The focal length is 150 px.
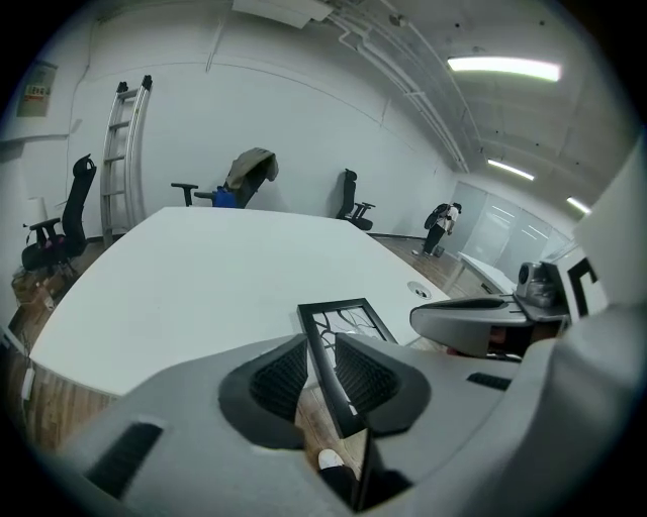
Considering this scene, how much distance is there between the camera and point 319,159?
2019 millimetres

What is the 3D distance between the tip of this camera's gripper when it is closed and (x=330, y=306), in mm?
111

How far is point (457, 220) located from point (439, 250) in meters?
1.922

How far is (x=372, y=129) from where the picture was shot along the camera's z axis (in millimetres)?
2065

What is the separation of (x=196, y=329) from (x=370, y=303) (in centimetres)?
27.3

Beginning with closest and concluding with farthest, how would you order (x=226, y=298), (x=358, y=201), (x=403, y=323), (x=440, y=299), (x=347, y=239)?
(x=226, y=298)
(x=403, y=323)
(x=440, y=299)
(x=347, y=239)
(x=358, y=201)

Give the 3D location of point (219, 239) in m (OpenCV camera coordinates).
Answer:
(-0.248, -0.044, 0.327)

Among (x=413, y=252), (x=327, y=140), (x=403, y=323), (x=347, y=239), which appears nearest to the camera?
(x=403, y=323)

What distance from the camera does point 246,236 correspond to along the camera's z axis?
37.0 cm

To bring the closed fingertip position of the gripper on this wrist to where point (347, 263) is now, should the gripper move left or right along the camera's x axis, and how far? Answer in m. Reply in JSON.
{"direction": "right", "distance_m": 0.054}

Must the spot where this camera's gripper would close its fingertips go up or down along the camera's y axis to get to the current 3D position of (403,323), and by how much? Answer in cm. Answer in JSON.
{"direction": "down", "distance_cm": 6.2}

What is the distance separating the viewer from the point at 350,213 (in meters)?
2.455

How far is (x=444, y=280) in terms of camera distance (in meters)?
2.499

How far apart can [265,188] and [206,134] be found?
993 mm

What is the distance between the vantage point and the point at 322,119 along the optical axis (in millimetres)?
1701

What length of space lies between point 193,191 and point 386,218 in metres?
3.593

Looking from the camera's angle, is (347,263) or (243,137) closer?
(347,263)

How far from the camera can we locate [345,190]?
2.252 metres

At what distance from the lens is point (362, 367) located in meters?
0.077

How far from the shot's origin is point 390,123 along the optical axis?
2114 mm

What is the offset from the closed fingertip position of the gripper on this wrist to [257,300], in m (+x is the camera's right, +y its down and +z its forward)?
(-0.107, 0.011, 0.106)

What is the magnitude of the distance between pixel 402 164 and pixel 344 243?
338.3 centimetres

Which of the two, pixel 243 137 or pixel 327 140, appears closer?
pixel 243 137

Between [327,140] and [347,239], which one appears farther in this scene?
[327,140]

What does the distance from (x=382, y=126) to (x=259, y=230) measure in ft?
10.059

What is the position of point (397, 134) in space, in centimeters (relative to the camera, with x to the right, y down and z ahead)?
(145.1, -238.7, 230.1)

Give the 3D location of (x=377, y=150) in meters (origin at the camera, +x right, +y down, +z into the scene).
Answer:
(0.985, -1.927, 2.329)
